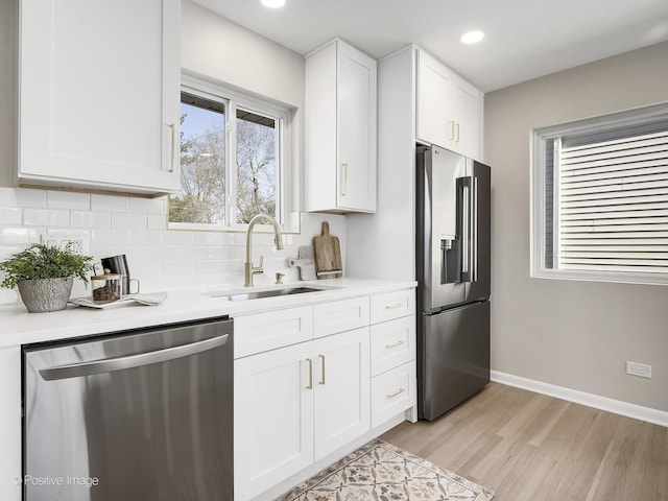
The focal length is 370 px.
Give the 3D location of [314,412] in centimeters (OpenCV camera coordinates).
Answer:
(-9, 79, 179)

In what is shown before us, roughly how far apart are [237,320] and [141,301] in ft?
1.21

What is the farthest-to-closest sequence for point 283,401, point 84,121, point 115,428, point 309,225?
point 309,225, point 283,401, point 84,121, point 115,428

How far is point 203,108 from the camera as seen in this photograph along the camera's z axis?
2.23 meters

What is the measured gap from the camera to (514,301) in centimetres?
309

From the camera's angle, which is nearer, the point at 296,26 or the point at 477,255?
the point at 296,26

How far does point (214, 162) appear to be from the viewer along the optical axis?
89.7 inches

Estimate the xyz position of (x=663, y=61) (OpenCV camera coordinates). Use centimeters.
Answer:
(216, -124, 243)

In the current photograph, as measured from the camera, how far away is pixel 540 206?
9.82 ft

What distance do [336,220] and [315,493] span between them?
1752mm

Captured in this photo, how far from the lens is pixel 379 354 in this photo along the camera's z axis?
2188 millimetres

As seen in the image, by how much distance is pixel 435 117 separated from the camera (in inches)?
104

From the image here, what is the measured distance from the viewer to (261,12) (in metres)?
2.09

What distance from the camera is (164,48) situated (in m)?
1.57

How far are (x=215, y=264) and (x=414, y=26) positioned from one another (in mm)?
1872

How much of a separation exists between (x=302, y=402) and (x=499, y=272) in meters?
2.18

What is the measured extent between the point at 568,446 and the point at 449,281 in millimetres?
1164

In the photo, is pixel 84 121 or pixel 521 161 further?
pixel 521 161

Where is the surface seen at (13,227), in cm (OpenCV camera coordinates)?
(-130, -10, 150)

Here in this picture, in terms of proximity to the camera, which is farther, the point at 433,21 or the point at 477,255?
the point at 477,255

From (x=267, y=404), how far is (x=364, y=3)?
2120 mm

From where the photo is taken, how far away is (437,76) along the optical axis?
8.75ft

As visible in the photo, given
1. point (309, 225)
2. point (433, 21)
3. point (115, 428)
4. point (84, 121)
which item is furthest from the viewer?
point (309, 225)
